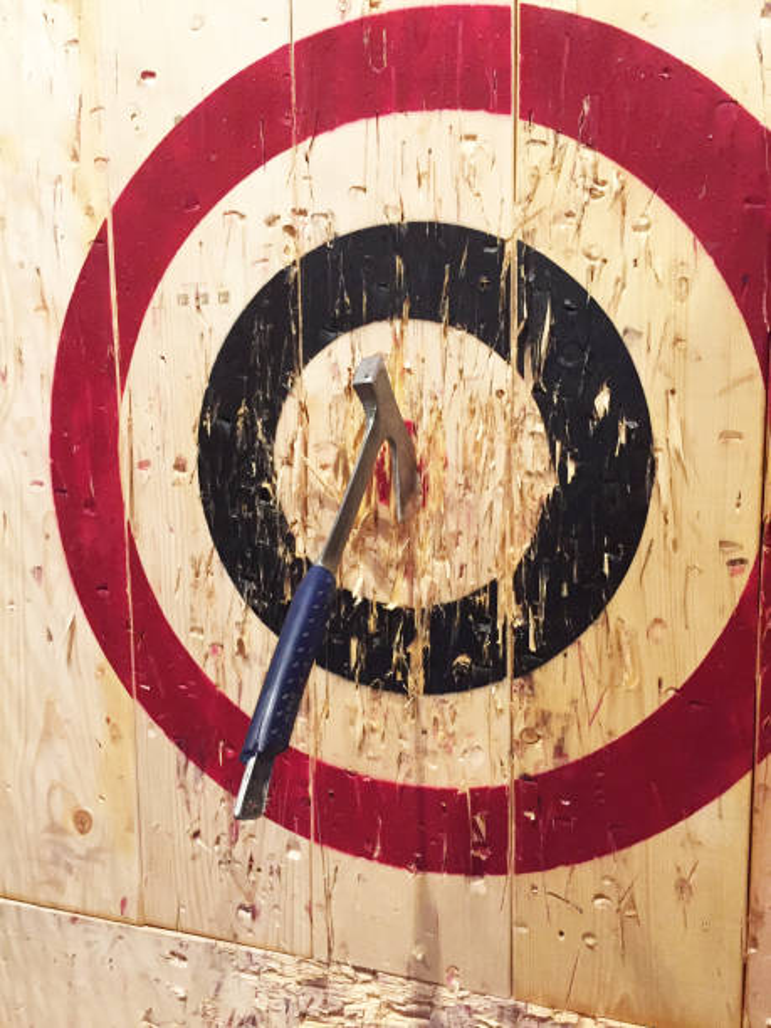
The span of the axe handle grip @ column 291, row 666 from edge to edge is 0.1ft.
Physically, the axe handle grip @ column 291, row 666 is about 0.5ft in length.
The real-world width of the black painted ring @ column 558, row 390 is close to 1.3ft.
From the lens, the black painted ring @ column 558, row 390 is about 4.4ft away.
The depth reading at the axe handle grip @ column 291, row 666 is 4.1ft.
